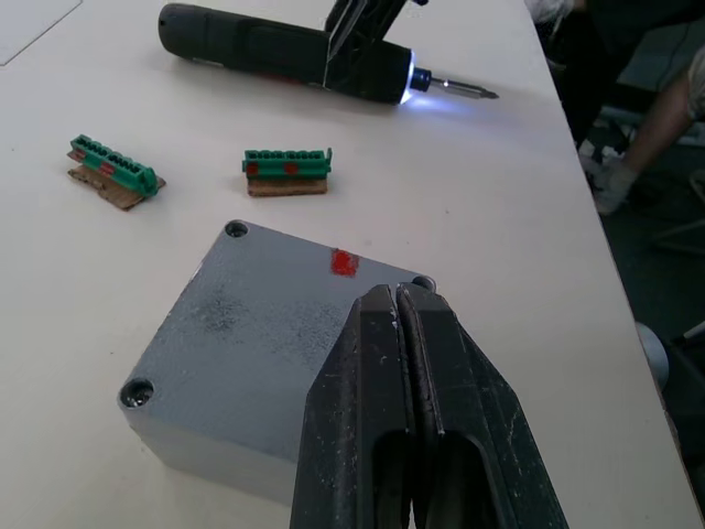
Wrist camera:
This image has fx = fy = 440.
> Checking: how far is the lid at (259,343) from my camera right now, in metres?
0.115m
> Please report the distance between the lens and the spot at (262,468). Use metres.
0.109m
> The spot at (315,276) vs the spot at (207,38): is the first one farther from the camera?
no
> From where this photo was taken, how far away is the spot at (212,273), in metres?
0.127m
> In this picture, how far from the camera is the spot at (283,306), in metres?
0.123m
